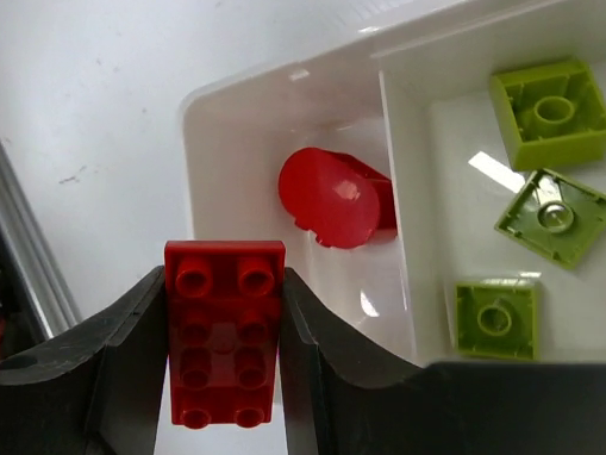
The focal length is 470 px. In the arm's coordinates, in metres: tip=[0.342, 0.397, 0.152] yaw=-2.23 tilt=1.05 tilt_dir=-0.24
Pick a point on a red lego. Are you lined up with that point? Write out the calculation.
Red lego: pixel (224, 332)
Spot straight below the gripper: (370, 262)
Offset right in the image ≈ 0.011 m (measured parallel to the ground, though from here the point appears left of the landing spot)
Offset up in the image ≈ -0.014 m
Image right, in the arm's axes = (cos(yaw), sin(yaw)) = (cos(-2.23), sin(-2.23)) = (-0.612, -0.790)
Image up, in the arm's axes = (-sin(yaw), cos(yaw)) = (0.790, -0.612)
Move = offset right × image right + offset up × image up = 0.011 × (-0.612, -0.790) + (-0.014) × (0.790, -0.612) = (-0.018, 0.000) m
Target = tip + move = (0.342, 0.397) + (-0.018, 0.000) = (0.324, 0.397) m
Length of the move = √((-0.018)² + 0.000²) = 0.018 m
Lined up (within 0.02 m)? 0.018 < 0.02, so yes
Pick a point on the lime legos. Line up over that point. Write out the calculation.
Lime legos: pixel (548, 112)
Spot straight below the gripper: (370, 262)
Offset right in the image ≈ 0.085 m
Offset up in the image ≈ 0.065 m
Image right, in the arm's axes = (cos(yaw), sin(yaw)) = (cos(-2.23), sin(-2.23)) = (-0.612, -0.790)
Image up, in the arm's axes = (-sin(yaw), cos(yaw)) = (0.790, -0.612)
Move = offset right × image right + offset up × image up = 0.085 × (-0.612, -0.790) + 0.065 × (0.790, -0.612) = (-0.001, -0.107) m
Target = tip + move = (0.342, 0.397) + (-0.001, -0.107) = (0.341, 0.290) m
Length of the move = √((-0.001)² + (-0.107)²) = 0.107 m
Lined up to begin with (within 0.02 m)? 0.107 ≥ 0.02, so no
